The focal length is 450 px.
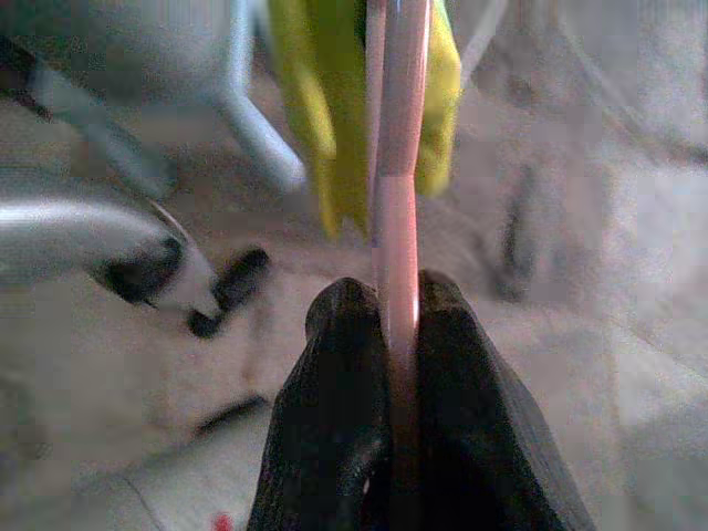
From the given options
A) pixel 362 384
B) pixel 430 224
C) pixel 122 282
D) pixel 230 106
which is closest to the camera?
pixel 362 384

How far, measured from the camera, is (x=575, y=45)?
83.0 cm

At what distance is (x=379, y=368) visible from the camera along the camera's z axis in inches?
2.48

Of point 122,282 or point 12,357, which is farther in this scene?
point 12,357

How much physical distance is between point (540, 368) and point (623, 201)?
1.045ft

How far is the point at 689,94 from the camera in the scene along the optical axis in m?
0.791

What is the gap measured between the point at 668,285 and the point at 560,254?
0.175 m

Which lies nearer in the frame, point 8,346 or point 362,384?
point 362,384

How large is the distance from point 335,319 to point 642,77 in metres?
0.960

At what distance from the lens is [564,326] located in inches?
28.71

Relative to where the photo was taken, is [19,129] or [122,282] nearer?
[122,282]

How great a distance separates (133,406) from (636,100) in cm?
106.1

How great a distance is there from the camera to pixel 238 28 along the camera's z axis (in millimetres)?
577

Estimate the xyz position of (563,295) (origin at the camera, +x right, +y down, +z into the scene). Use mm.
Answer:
(344, 59, 739)

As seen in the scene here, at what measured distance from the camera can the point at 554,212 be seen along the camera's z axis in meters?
0.767

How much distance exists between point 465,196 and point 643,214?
0.296 m

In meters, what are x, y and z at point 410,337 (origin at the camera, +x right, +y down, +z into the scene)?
(0.009, 0.012, 0.069)

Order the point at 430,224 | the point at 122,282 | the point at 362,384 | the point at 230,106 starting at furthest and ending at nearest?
the point at 430,224 → the point at 230,106 → the point at 122,282 → the point at 362,384

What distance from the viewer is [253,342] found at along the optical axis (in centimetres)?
78.0

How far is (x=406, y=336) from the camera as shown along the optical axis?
0.069m

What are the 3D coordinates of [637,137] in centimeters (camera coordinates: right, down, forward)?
(49.4, -21.3, 78.2)

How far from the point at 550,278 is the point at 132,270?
2.048 ft

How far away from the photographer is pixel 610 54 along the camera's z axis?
32.30 inches
